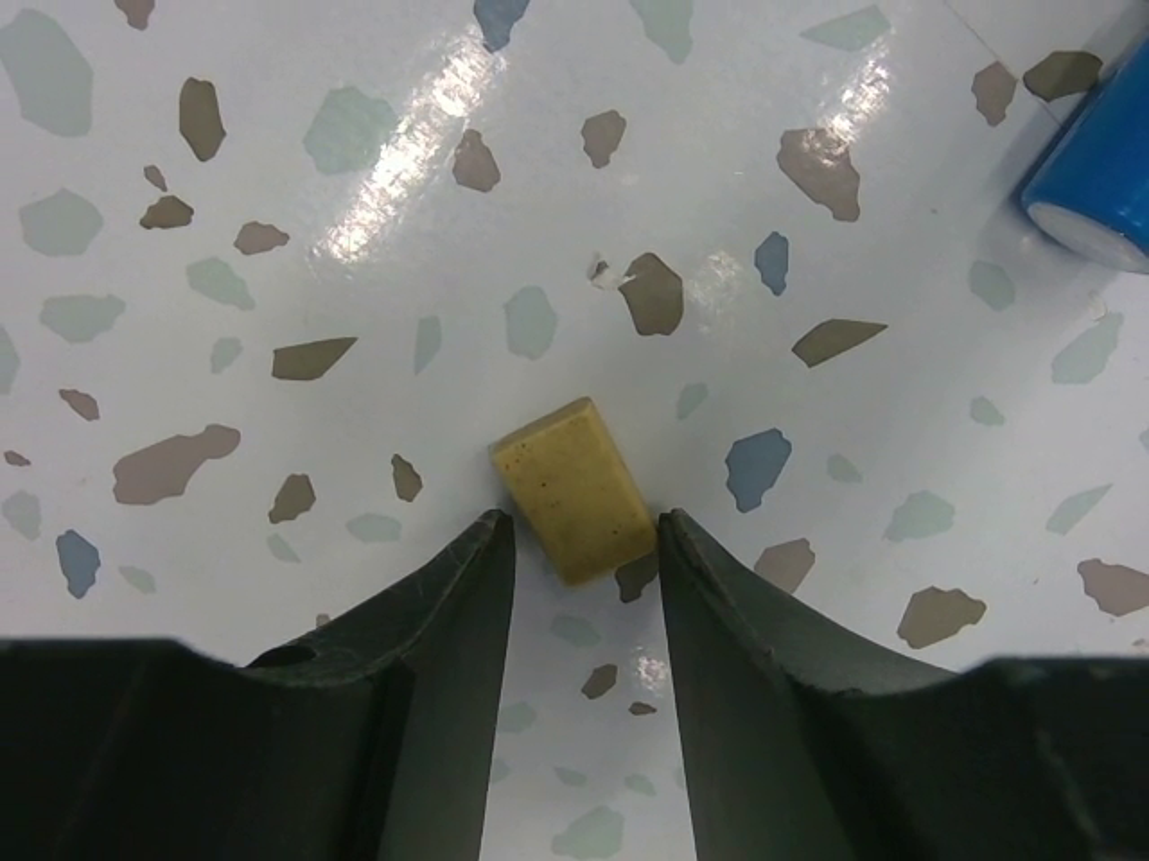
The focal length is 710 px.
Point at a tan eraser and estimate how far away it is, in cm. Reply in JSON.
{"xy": [571, 488], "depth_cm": 13.8}
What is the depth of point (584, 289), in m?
0.139
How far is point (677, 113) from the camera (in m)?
0.130
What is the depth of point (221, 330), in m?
0.141
